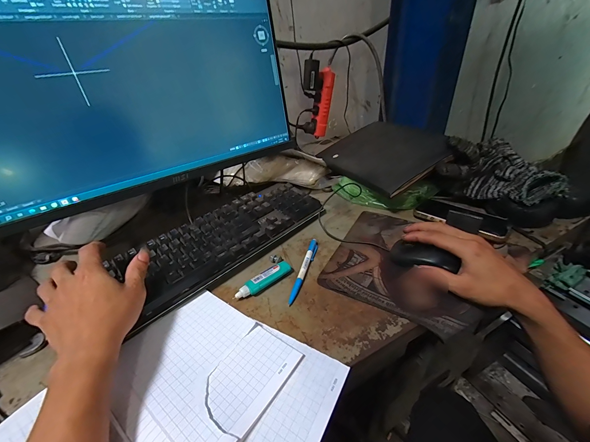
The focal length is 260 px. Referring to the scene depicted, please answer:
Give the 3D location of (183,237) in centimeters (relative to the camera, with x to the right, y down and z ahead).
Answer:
(-18.3, 2.7, 43.2)

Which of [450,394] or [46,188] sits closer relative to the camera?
[46,188]

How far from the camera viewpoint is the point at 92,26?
1.139ft

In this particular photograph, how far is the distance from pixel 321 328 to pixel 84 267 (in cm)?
28.3

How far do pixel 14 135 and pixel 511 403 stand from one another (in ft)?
4.674

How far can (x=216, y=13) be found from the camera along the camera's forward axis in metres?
0.428

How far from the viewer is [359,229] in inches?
18.96

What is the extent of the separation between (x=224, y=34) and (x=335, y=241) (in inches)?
15.75

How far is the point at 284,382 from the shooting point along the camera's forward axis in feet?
0.901

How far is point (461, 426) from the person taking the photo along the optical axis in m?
0.472

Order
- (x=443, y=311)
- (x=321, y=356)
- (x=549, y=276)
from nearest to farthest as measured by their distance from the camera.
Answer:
1. (x=321, y=356)
2. (x=443, y=311)
3. (x=549, y=276)

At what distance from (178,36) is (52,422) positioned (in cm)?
48.9

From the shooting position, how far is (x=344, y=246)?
0.451 m

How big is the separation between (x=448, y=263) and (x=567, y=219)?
31.0cm

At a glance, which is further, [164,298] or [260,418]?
[164,298]

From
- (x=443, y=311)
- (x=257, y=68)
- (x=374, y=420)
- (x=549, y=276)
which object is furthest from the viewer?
(x=549, y=276)

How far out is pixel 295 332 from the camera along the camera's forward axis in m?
0.325

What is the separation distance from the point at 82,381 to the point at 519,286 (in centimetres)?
47.2

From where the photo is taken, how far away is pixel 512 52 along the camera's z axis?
1258 mm

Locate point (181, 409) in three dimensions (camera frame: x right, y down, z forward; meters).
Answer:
(-0.108, 0.180, 0.252)

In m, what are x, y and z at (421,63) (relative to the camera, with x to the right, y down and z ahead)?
(0.410, -0.510, 0.856)

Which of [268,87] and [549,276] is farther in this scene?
[549,276]

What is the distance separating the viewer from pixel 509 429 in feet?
2.764
